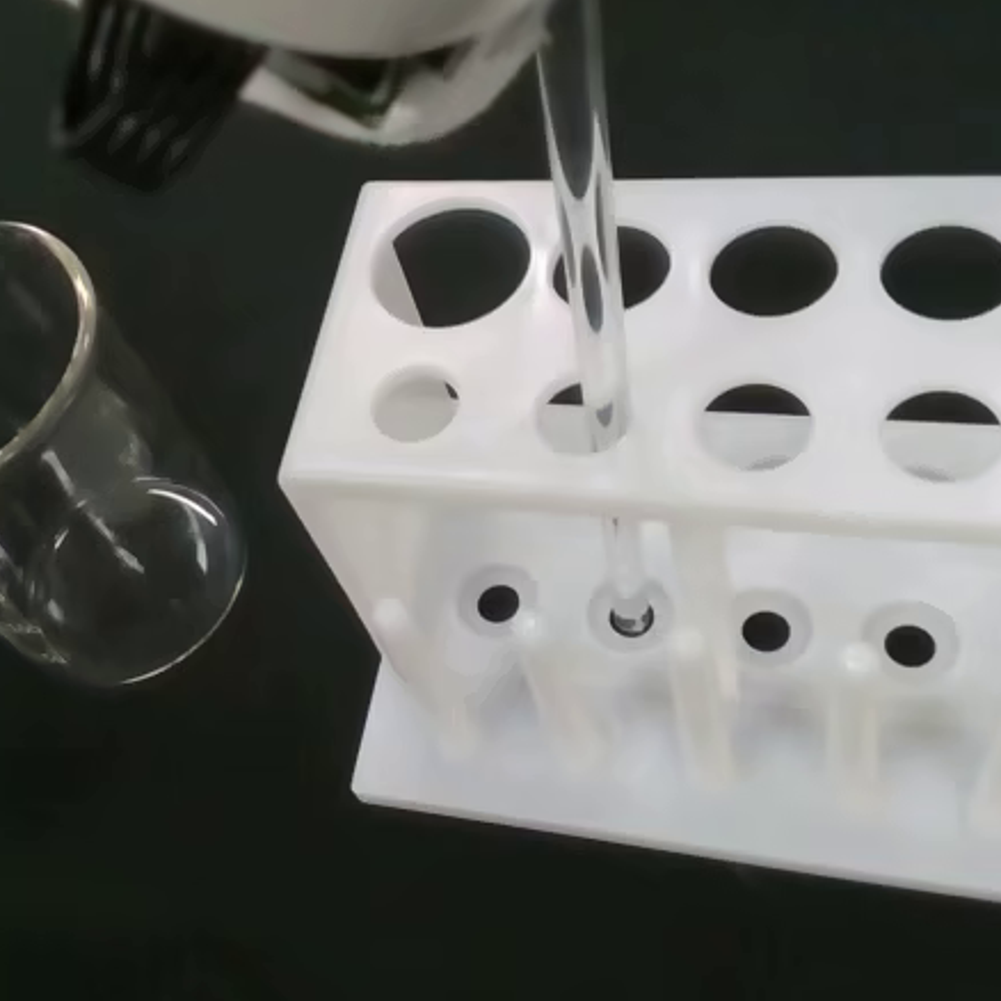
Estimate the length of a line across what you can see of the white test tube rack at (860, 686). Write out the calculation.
Actual size: about 13.2 cm
Edges: (691, 181), (691, 851)
Apparent size = 851 - 181 = 670 px
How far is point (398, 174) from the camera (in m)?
0.403
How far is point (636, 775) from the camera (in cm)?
28.8
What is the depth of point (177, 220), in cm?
41.5
